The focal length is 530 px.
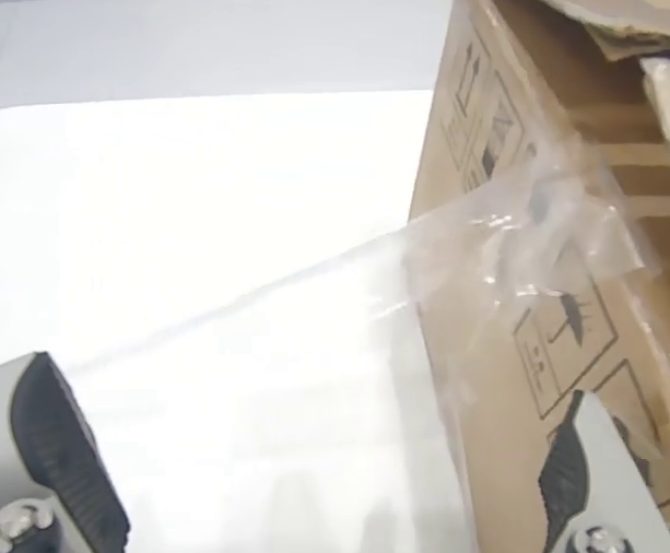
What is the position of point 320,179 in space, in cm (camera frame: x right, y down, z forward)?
(-1.0, -6.7, 38.2)

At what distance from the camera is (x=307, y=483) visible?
247mm

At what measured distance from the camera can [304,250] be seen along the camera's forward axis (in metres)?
0.34

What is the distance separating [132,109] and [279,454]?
305 millimetres

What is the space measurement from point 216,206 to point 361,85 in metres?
1.27

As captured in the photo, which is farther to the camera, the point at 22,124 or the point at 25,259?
the point at 22,124

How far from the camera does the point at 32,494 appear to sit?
7.5cm

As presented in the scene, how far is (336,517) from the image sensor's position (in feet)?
0.78

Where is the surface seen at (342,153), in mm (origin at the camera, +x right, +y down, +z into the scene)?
(6, -88, 400)

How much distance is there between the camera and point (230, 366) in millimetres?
286

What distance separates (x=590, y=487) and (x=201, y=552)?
193mm

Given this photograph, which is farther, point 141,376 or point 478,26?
point 141,376

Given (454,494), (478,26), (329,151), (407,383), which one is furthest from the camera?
(329,151)

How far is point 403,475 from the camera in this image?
0.25 m

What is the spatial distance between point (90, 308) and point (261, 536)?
171mm

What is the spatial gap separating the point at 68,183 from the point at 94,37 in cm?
153.5

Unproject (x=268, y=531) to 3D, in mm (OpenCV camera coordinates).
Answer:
(-31, 121, 231)

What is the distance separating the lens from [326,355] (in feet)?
0.96

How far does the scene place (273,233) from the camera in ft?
1.14

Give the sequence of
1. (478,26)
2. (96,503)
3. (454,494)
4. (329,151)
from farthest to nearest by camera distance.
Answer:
(329,151)
(454,494)
(478,26)
(96,503)

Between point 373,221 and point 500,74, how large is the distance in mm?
172

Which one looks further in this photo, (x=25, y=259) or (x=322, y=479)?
(x=25, y=259)

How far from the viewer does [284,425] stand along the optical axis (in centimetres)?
26.6
